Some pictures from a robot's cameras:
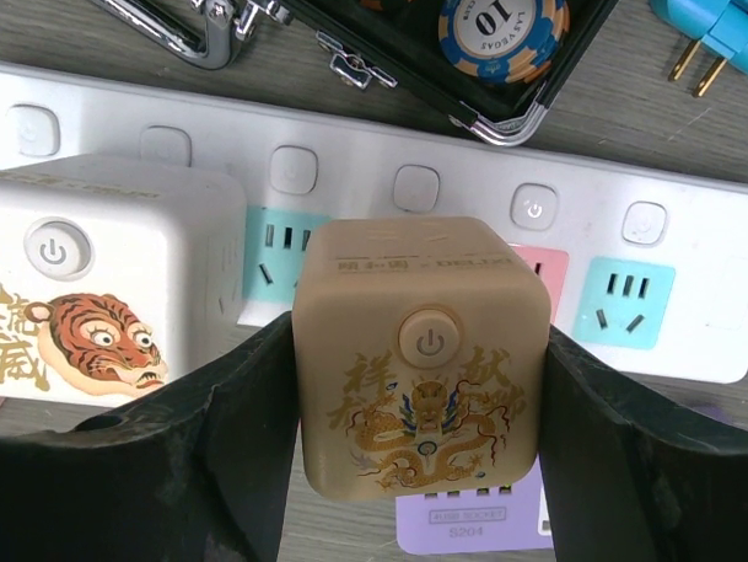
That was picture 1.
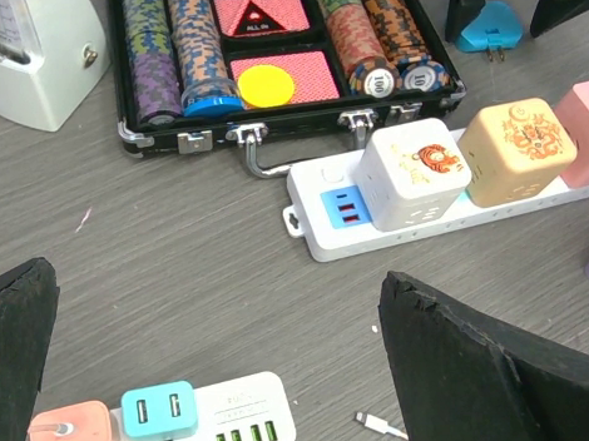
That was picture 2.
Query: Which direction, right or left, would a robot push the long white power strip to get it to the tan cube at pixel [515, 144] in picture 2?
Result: right
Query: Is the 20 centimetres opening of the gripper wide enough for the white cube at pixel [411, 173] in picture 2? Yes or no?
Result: yes
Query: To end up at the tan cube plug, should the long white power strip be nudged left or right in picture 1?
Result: left
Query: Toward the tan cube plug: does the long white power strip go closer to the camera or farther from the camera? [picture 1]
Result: closer
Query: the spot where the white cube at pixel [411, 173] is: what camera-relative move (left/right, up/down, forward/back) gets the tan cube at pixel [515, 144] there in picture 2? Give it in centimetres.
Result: left: 7.7, down: 2.1, back: 1.4
